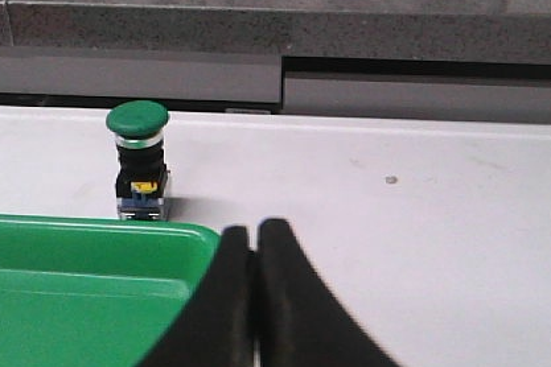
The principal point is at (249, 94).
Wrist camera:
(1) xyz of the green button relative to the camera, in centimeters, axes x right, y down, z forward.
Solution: (-6.8, 1.5, 39.5)
